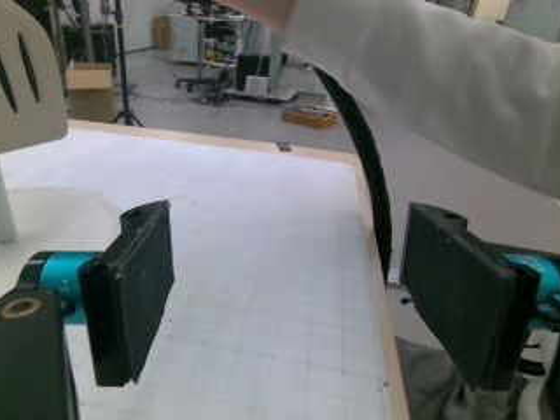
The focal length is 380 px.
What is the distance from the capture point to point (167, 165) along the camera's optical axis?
20.46 inches

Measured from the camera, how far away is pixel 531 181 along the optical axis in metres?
0.277

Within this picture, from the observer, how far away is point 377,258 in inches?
14.75

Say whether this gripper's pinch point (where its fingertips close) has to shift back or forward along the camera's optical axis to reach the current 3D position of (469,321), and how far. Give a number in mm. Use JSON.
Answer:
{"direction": "back", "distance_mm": 34}

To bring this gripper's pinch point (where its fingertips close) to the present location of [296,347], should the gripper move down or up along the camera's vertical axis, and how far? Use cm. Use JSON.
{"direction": "down", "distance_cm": 8.8}

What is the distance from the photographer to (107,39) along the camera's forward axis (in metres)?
3.412

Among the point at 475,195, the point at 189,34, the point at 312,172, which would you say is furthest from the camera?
the point at 189,34

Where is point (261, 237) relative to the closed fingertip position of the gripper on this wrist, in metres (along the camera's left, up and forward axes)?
(0.020, -0.020, 0.271)

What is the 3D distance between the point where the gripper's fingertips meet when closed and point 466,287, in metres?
0.051

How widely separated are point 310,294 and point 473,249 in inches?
9.71

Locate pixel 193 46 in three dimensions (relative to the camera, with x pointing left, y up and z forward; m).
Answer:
(1.031, 1.939, 4.420)

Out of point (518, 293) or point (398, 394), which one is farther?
point (398, 394)

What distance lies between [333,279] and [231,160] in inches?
11.15

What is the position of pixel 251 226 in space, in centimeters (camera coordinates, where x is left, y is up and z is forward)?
(3.1, -1.8, 40.1)

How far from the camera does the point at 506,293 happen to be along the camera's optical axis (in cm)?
7.0

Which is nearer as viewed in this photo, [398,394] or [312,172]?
[398,394]

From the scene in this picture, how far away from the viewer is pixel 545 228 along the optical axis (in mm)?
2107

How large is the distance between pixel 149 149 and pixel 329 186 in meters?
0.276

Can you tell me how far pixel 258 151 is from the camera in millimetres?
598

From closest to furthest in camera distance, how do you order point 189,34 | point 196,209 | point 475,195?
1. point 196,209
2. point 475,195
3. point 189,34

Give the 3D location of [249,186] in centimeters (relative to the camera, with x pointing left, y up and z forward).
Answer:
(4.0, 3.0, 48.6)

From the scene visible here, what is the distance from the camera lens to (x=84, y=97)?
8.147 ft

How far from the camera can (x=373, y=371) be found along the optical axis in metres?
0.256

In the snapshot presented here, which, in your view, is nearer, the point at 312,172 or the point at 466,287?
the point at 466,287

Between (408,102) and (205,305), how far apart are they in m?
0.208

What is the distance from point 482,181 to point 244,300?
2682 mm

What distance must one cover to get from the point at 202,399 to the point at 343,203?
0.990ft
